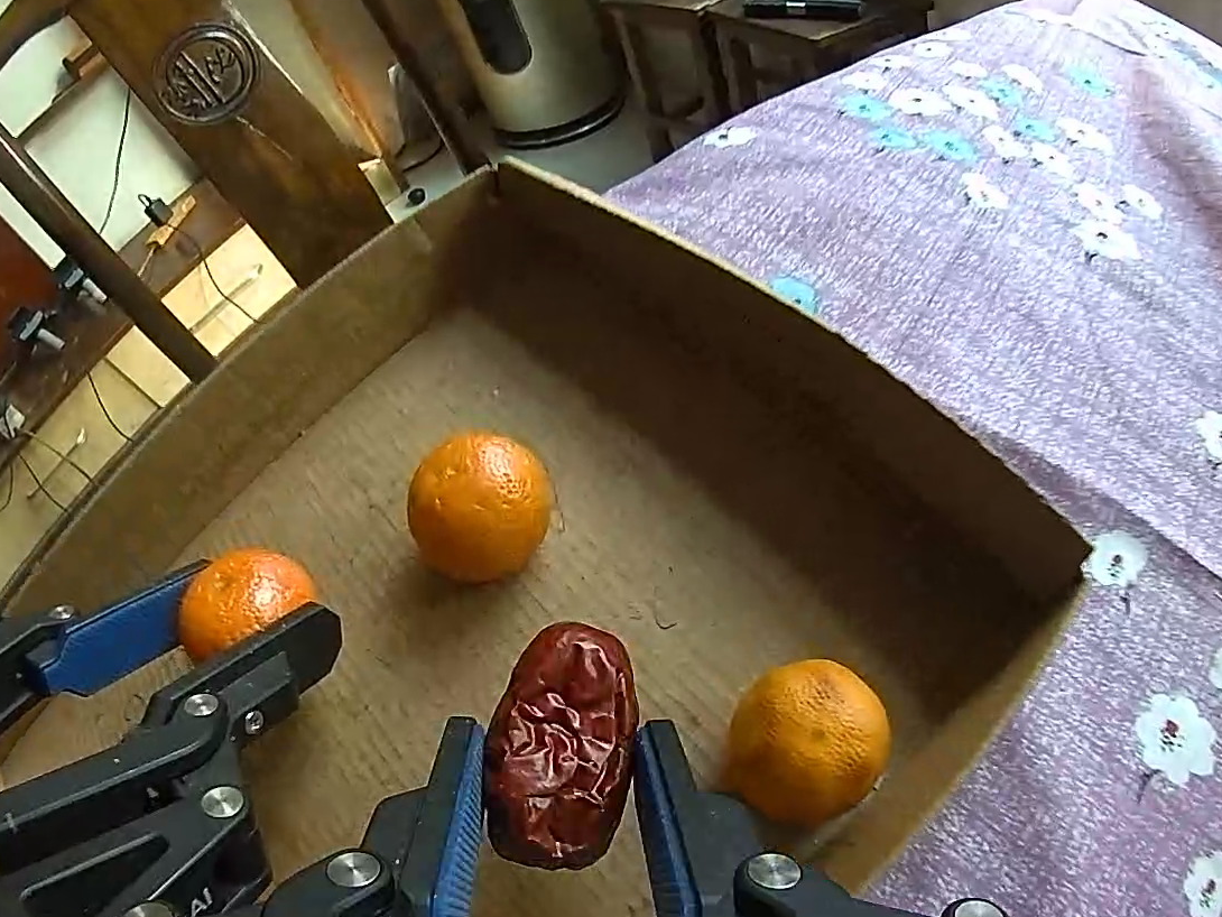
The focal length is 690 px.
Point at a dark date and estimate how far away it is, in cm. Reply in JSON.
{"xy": [565, 719], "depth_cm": 11.5}
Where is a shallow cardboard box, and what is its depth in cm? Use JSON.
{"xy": [759, 501], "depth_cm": 16.6}
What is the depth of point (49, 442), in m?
1.249
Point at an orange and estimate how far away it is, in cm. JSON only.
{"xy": [479, 497], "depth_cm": 15.3}
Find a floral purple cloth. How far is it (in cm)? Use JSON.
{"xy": [1052, 132], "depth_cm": 20.1}
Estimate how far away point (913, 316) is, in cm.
18.4
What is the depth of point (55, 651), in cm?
12.8
